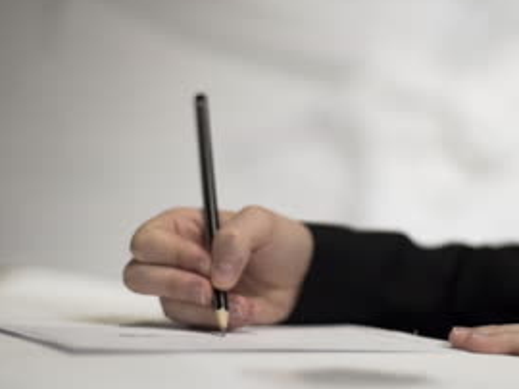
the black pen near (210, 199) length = 17.9 centimetres
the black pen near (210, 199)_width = 0.9 centimetres
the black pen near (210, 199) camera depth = 99.4 centimetres
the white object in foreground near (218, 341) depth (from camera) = 89.4 centimetres
